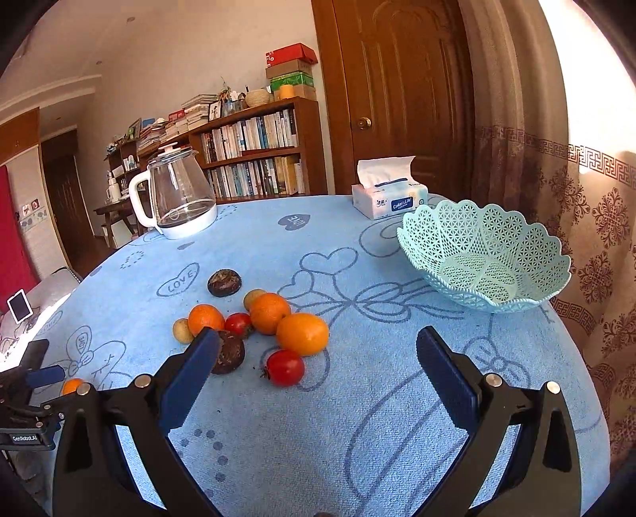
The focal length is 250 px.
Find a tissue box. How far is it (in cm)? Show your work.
Location: (398, 198)
Edge pixels: (389, 184), (391, 215)
Apparent size = √((391 - 389)² + (215 - 184)²) = 31 px
Real size ≈ 5.6 cm
Distance from the camera = focal length × real size / apparent size = 250 × 5.6 / 31 = 45.2 cm
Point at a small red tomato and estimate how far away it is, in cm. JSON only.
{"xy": [283, 368], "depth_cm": 16.5}
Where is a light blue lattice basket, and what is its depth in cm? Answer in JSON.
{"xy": [491, 261], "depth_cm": 26.2}
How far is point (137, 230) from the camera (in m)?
2.295
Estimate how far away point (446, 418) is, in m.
0.126
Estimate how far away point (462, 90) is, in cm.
82.8
